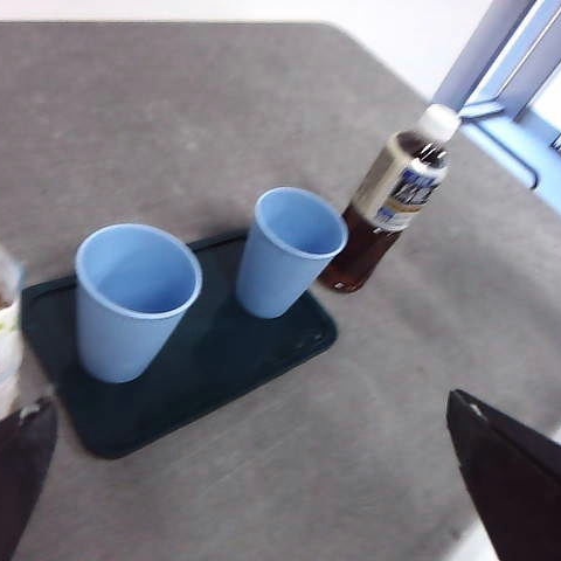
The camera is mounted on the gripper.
To swap the bottle located at (x=410, y=166) and the blue cup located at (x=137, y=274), which way should someone at the camera slide the blue cup, right or left?
right
To find the bottle located at (x=410, y=166) in the image after spotting the blue cup, should I look right or left?
right
Scanning the photo from top to bottom, which of the blue cup or the bottle located at (x=410, y=166) would you reach first?
the bottle
Using screen coordinates where y increases downward, is the dy needed to move a cursor from the blue cup to the bottle located at (x=410, y=166) negative or positive?
negative
